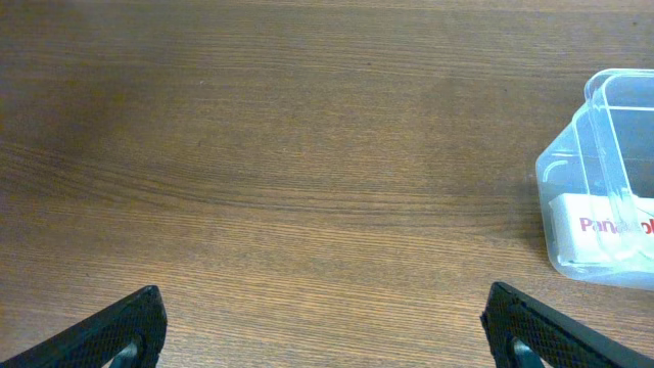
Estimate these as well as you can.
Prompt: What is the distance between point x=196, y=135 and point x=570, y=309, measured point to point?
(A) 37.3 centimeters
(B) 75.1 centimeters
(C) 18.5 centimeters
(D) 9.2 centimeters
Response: A

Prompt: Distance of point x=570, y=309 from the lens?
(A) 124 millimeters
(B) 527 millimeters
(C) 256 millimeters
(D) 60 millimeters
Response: C

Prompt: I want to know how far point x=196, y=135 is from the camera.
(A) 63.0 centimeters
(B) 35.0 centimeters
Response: B

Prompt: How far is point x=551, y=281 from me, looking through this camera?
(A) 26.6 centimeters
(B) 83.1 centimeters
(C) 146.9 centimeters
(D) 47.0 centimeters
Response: A

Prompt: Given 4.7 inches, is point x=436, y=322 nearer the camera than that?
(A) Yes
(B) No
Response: B

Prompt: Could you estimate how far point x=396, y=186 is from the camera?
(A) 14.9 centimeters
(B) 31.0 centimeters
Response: B

